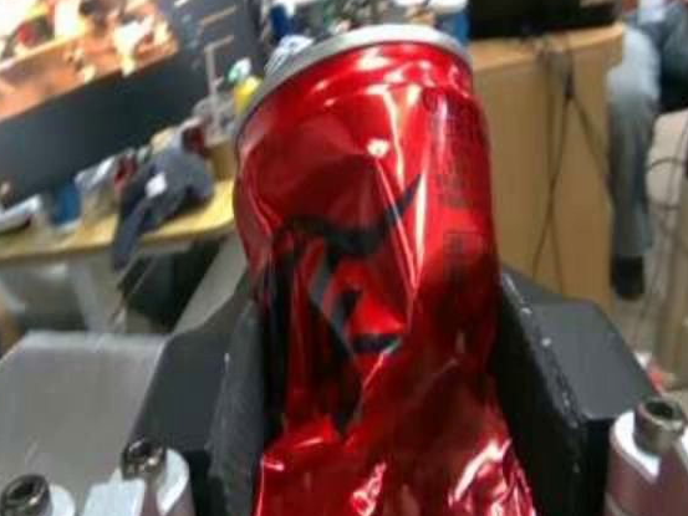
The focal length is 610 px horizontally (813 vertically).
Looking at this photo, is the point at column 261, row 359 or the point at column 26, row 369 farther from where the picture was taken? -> The point at column 26, row 369 is more distant.
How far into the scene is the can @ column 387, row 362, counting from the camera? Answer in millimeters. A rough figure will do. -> I'd say 101 mm.
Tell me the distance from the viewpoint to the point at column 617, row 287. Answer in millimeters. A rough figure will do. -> 1686 mm.
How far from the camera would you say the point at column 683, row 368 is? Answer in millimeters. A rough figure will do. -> 1528 mm from the camera.
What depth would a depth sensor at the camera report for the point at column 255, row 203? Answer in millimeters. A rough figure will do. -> I'd say 112 mm.
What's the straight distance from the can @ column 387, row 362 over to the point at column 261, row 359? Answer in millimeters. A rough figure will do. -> I'd say 24 mm.
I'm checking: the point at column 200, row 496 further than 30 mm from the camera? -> yep
